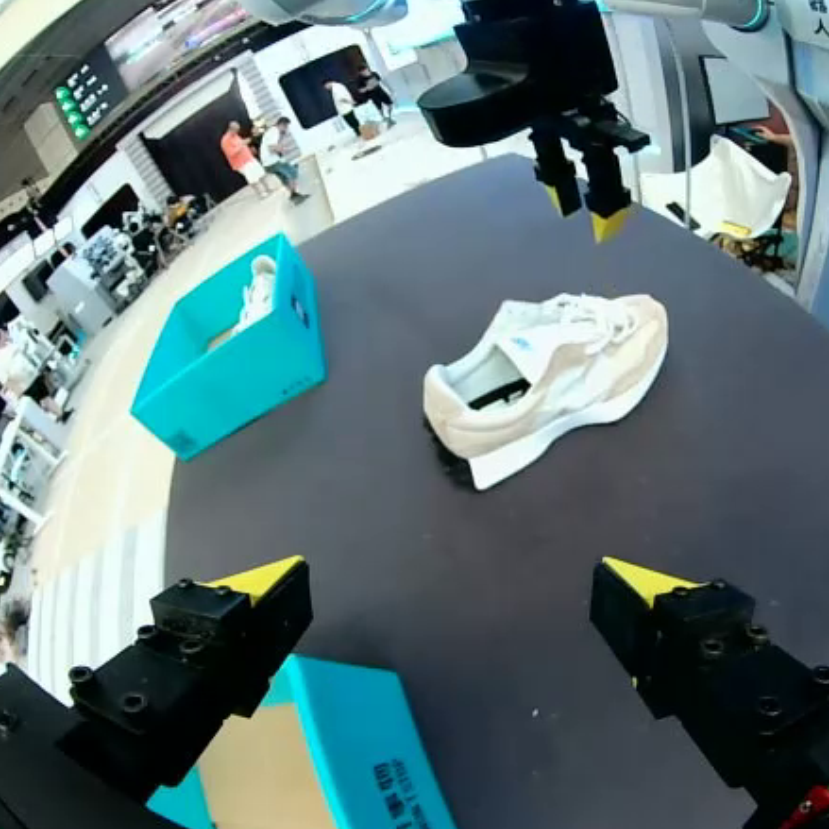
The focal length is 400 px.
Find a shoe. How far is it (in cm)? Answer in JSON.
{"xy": [550, 376], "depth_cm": 32.6}
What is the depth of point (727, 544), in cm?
27.3
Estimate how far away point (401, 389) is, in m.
0.505
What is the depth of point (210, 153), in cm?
526.3
